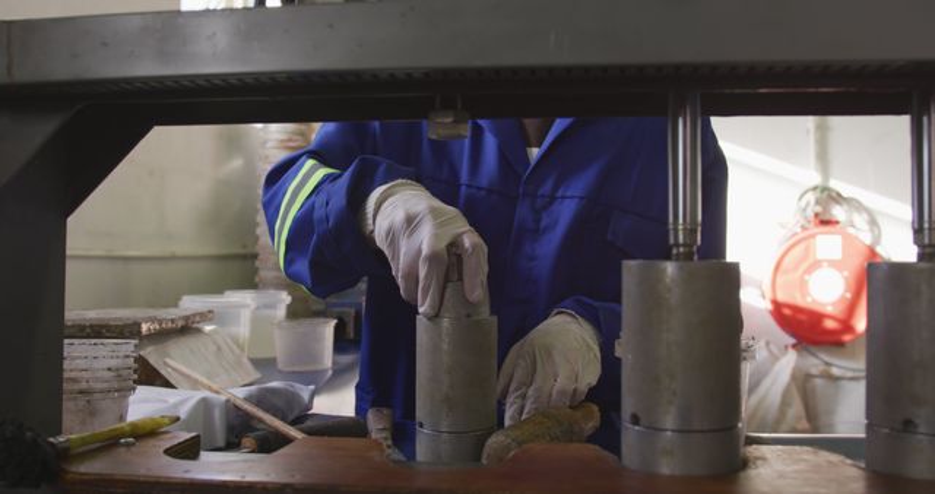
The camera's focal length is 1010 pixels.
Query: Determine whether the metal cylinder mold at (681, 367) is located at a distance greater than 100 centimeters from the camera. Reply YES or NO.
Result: NO
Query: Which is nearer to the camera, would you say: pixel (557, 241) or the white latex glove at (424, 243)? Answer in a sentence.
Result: Of the white latex glove at (424, 243) and pixel (557, 241), the one nearer the lens is the white latex glove at (424, 243).
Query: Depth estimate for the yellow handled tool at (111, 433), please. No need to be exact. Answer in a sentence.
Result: The distance between the lens and the yellow handled tool at (111, 433) is 96 centimeters.
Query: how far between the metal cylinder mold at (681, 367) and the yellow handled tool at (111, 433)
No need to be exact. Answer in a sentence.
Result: Between the metal cylinder mold at (681, 367) and the yellow handled tool at (111, 433), the distance is 54 centimeters.
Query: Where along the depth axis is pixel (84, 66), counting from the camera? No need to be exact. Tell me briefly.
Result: Measured from the camera, pixel (84, 66) is 88 centimeters away.
